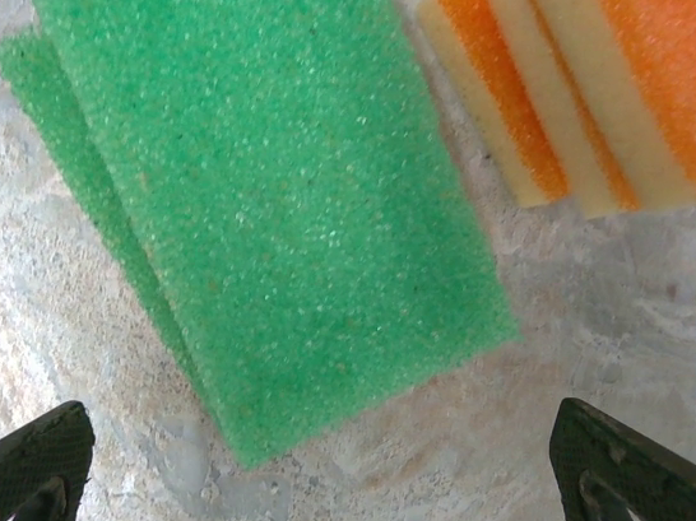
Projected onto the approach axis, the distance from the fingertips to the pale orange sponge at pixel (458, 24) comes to 7.6 cm.
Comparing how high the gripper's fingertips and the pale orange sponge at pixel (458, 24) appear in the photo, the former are lower.
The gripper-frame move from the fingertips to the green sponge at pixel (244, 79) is 1.6 cm left, 5.9 cm up and 3.3 cm forward.
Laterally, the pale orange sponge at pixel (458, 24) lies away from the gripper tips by 3.6 cm right.
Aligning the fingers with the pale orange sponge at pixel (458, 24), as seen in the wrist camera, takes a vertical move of 6.8 cm up.
